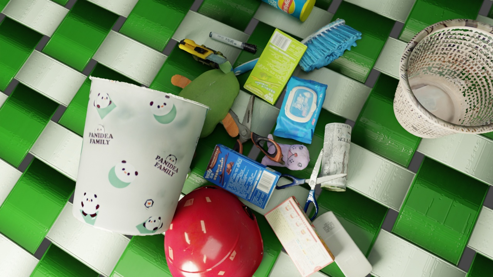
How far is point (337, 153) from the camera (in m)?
0.755
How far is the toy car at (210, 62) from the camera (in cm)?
89.1
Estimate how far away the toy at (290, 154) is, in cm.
80.6
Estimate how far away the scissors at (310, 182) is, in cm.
76.4
